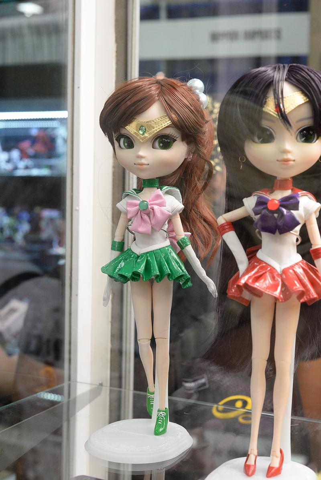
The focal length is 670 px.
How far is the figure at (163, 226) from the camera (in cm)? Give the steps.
Endpoints: (158, 77), (163, 434)
True size ≈ 31.8 cm
Size in pixels = √((163 - 158)² + (434 - 77)²) = 357 px
Distance from the camera = focal length × true size / size in pixels = 670 × 31.8 / 357 = 59.7 cm
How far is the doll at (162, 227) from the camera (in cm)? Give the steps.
Endpoints: (158, 77), (162, 435)
True size ≈ 31.8 cm
Size in pixels = √((162 - 158)² + (435 - 77)²) = 358 px
Distance from the camera = focal length × true size / size in pixels = 670 × 31.8 / 358 = 59.5 cm
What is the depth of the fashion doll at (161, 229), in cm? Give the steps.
Endpoints: (154, 77), (161, 435)
True size ≈ 31.9 cm
Size in pixels = √((161 - 154)² + (435 - 77)²) = 358 px
Distance from the camera = focal length × true size / size in pixels = 670 × 31.9 / 358 = 59.7 cm
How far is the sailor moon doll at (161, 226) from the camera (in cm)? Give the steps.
Endpoints: (156, 77), (161, 435)
True size ≈ 31.8 cm
Size in pixels = √((161 - 156)² + (435 - 77)²) = 358 px
Distance from the camera = focal length × true size / size in pixels = 670 × 31.8 / 358 = 59.5 cm
